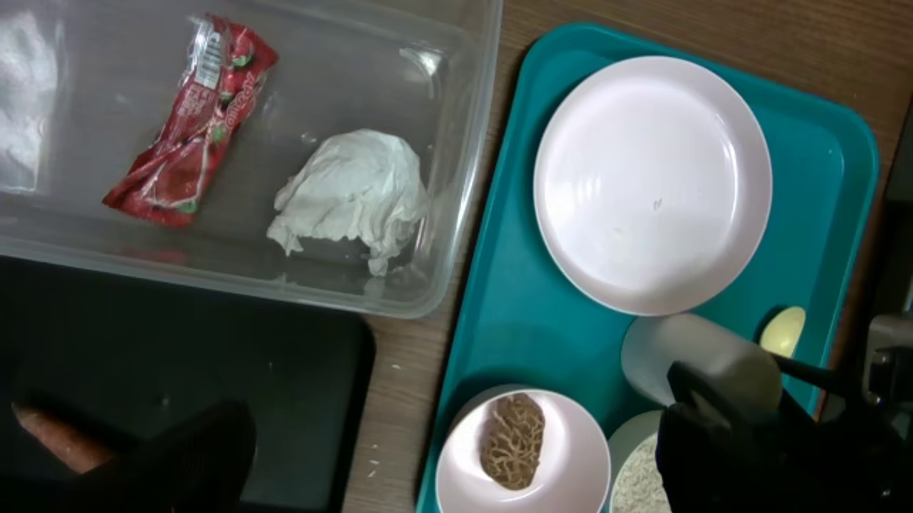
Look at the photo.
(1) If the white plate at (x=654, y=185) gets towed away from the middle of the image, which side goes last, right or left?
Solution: left
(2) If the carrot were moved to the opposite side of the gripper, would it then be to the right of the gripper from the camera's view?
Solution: yes
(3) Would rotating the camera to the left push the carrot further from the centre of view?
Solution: no
